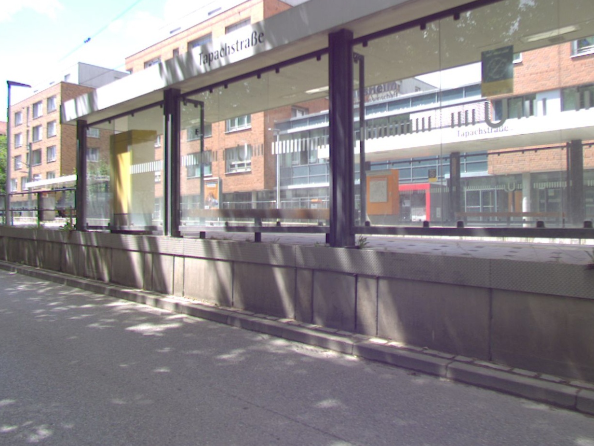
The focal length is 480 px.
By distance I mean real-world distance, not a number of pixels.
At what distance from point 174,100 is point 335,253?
4.07m

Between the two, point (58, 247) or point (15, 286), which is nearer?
point (15, 286)

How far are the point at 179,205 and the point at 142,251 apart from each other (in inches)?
46.0

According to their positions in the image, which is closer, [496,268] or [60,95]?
[496,268]

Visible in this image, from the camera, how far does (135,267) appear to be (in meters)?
8.43

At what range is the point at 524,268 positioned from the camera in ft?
12.9

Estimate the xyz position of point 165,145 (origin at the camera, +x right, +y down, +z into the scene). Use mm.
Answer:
(-2133, -1236, 7893)

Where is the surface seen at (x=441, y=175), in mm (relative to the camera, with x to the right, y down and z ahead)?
(1405, -450, 4580)

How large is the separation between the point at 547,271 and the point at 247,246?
369 centimetres

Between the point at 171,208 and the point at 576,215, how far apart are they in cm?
584

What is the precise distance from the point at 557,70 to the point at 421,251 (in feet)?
6.89

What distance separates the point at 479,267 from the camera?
164 inches

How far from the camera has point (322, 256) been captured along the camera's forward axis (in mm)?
5455

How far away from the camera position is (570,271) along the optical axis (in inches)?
144

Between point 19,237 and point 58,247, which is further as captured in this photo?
point 19,237

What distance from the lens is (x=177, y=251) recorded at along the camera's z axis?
7.51 m

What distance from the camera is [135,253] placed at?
8.44 m

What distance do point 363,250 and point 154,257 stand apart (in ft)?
13.8

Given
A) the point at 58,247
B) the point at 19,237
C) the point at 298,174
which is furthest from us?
the point at 298,174

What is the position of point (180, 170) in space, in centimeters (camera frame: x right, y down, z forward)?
(-186, -82, 779)

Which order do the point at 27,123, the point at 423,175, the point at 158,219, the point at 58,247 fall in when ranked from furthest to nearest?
1. the point at 27,123
2. the point at 58,247
3. the point at 158,219
4. the point at 423,175

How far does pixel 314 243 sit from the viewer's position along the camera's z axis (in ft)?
21.2

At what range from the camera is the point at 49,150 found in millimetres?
56412
